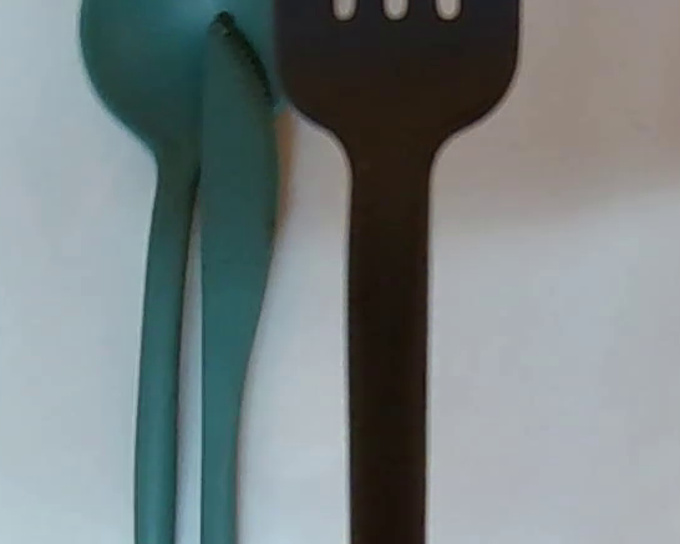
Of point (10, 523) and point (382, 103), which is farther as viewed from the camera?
point (10, 523)

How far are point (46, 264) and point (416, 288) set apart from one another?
0.363ft

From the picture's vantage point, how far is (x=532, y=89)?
147mm

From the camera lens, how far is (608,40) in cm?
14.4

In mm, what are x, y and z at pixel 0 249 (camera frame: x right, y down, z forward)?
(-71, -4, 164)

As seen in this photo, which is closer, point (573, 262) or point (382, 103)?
point (382, 103)

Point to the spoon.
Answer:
[173, 8]

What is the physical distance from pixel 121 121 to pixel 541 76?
0.076 metres

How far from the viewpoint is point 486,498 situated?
0.159 metres

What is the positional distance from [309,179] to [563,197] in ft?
0.154

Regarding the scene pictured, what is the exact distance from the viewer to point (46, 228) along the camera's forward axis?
0.532 feet

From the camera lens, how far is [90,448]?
16.7 cm

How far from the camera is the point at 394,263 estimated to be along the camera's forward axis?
74 mm

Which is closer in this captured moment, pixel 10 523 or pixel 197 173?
pixel 197 173

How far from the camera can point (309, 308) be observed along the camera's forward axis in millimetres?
158

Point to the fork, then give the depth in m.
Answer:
[389, 56], 0.072 m

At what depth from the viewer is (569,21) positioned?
145 millimetres

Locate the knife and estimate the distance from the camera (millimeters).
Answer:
(233, 255), 150 millimeters

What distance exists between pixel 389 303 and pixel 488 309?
0.271 feet

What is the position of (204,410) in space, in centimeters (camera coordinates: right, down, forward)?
(-2.6, 2.7, 15.9)
